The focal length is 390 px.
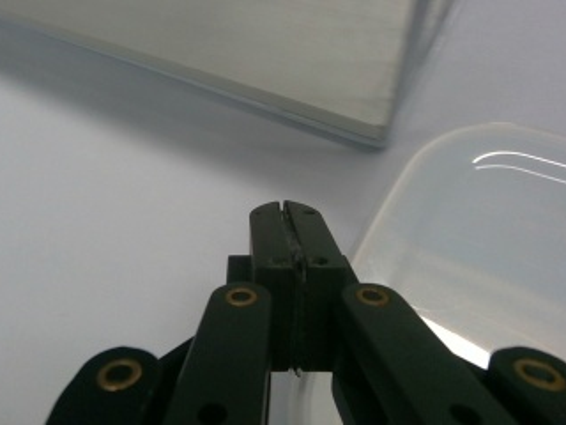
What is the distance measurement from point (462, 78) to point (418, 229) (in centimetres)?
8.8

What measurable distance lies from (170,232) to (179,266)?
0.02 meters

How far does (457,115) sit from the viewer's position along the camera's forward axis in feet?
0.64

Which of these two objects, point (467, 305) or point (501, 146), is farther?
point (501, 146)

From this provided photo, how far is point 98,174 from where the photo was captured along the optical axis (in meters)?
0.20

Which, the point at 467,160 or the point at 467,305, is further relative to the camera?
the point at 467,160

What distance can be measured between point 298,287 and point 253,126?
13.9cm

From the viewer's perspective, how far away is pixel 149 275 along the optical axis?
173 mm

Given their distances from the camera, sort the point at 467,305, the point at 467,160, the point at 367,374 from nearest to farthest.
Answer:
the point at 367,374 < the point at 467,305 < the point at 467,160

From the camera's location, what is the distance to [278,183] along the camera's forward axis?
188 mm

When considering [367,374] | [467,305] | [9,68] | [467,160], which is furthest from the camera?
[9,68]

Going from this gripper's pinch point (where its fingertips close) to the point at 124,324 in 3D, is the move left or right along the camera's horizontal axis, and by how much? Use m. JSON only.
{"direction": "left", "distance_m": 0.069}

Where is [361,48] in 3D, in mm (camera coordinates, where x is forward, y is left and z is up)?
(200, -40, 84)

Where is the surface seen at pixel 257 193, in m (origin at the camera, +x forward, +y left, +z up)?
(0.186, 0.013, 0.009)

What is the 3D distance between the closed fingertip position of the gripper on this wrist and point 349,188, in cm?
7.9

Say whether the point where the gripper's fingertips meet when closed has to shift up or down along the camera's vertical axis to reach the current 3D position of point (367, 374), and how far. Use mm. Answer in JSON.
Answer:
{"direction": "down", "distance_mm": 19}

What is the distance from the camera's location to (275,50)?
0.676 feet

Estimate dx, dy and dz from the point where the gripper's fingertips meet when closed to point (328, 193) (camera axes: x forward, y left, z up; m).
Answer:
(0.070, -0.022, 0.015)

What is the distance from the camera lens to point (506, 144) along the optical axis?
184mm

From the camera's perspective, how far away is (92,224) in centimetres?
18.8

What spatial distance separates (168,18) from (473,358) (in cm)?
23.4

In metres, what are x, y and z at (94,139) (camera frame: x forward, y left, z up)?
(0.212, 0.108, 0.042)

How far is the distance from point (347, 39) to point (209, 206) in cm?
11.3

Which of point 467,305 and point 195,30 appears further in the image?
point 195,30

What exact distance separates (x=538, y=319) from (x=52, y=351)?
0.651 ft

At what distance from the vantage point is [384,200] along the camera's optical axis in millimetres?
178

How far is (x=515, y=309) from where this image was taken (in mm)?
153
